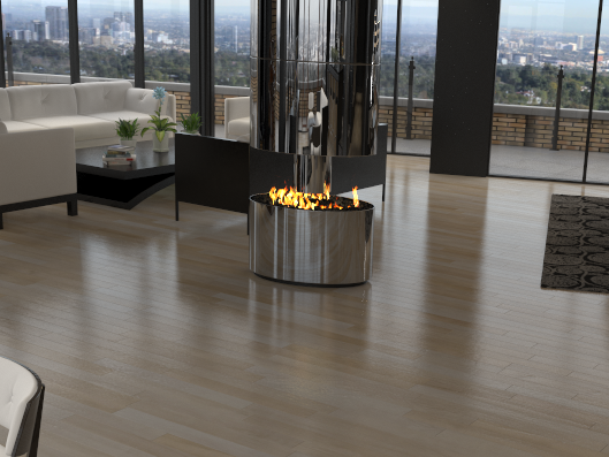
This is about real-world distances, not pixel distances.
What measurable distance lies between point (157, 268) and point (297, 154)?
1307 millimetres

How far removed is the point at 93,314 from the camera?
20.3ft

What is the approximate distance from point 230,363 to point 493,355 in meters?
1.45

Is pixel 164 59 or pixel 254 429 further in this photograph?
pixel 164 59

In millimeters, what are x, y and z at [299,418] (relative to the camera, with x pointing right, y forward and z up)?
(-21, 4691, -881)

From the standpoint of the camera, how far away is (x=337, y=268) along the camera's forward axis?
681 cm

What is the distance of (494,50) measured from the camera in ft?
36.6

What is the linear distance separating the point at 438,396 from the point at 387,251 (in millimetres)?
3004

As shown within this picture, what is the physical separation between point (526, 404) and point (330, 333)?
1.42 metres

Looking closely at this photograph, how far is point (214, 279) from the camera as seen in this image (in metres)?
7.02

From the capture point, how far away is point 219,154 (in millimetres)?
8374

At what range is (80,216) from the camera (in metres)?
8.85

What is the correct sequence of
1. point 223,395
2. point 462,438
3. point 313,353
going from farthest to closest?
point 313,353, point 223,395, point 462,438

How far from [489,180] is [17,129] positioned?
4964mm

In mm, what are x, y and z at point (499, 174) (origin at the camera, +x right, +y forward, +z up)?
(2228, 11536, 620)

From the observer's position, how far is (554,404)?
488 cm

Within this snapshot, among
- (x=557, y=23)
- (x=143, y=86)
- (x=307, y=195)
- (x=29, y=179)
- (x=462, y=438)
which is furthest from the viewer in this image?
(x=143, y=86)

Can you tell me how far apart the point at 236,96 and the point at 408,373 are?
340 inches

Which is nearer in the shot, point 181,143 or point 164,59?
point 181,143

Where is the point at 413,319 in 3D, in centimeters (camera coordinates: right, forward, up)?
(67, 620, -56)

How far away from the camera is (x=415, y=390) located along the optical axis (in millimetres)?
5045

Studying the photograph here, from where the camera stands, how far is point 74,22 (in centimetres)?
1171

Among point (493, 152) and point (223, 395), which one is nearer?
point (223, 395)
